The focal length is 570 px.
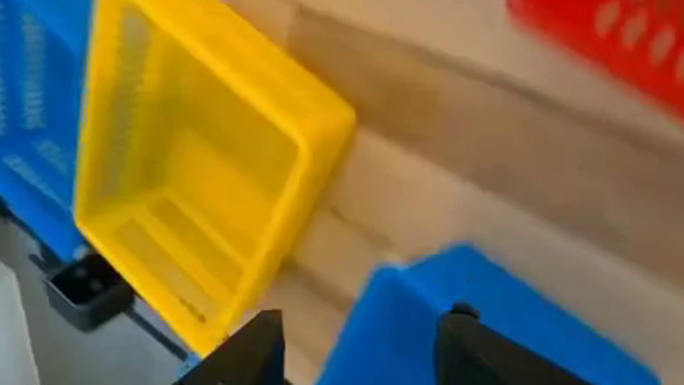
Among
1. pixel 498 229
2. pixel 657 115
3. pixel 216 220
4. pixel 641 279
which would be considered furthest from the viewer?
pixel 216 220

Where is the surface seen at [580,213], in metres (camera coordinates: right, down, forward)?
(0.085, 0.008, 0.206)

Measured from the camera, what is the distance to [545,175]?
20.9 centimetres

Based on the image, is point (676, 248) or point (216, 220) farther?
point (216, 220)

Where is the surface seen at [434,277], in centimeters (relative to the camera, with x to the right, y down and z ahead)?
(3.2, 3.0, 20.0)

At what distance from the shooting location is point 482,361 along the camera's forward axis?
0.268 ft

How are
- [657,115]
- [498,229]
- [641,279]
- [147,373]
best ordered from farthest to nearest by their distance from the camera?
[147,373], [498,229], [641,279], [657,115]

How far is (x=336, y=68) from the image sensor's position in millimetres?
240

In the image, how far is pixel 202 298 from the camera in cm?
29.8

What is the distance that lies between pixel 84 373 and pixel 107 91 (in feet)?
8.428

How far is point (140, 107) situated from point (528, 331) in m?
0.206

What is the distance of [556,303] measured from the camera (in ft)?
0.736

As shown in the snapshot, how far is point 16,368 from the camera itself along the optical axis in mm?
2709

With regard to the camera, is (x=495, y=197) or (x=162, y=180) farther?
(x=162, y=180)

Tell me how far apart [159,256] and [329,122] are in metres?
0.147

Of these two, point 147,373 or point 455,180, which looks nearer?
point 455,180

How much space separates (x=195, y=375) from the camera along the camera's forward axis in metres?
0.073

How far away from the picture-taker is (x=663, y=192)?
18.9cm

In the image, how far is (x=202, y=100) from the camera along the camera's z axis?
29.1 centimetres

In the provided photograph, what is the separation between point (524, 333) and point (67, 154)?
12.73 inches

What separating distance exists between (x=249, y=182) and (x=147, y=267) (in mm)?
76

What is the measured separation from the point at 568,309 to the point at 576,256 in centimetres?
2.3

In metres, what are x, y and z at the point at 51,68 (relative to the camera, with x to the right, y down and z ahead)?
(-0.189, -0.080, 0.360)
